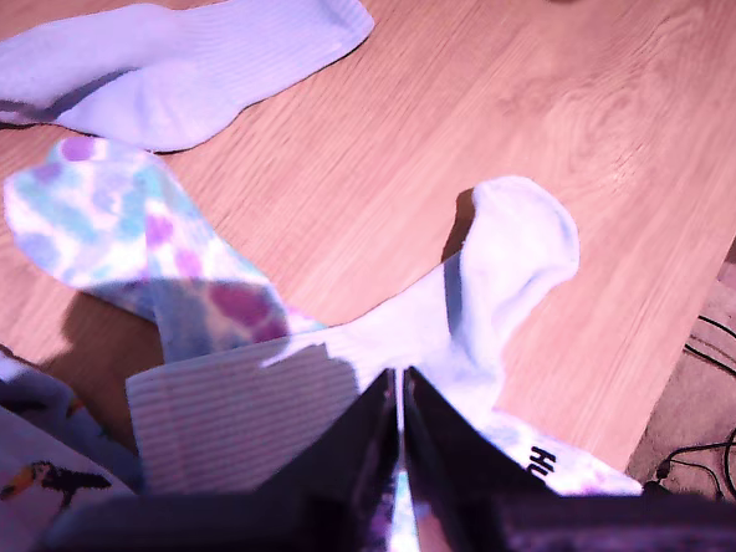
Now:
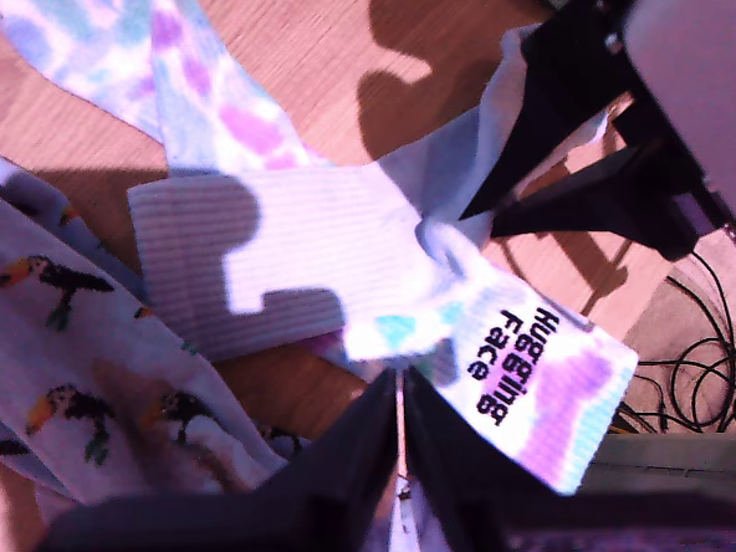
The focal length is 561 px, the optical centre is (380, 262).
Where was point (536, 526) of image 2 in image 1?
on the gripper
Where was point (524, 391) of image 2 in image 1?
hidden
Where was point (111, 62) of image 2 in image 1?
[112, 258]
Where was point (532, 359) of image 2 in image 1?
hidden
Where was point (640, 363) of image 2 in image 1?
[688, 449]
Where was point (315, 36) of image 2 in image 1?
[296, 207]
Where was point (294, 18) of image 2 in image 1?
[276, 193]
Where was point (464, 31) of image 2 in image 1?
[432, 184]
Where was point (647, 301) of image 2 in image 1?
[646, 423]
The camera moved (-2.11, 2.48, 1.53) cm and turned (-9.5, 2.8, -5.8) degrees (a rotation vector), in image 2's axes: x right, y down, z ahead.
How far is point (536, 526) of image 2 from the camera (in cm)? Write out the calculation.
Match in image 1: it moves with the camera, so can't triangulate
Estimated depth ≈ 5.3 cm
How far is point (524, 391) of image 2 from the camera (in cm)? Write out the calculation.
Match in image 1: hidden, so can't triangulate
Estimated depth ≈ 25.3 cm
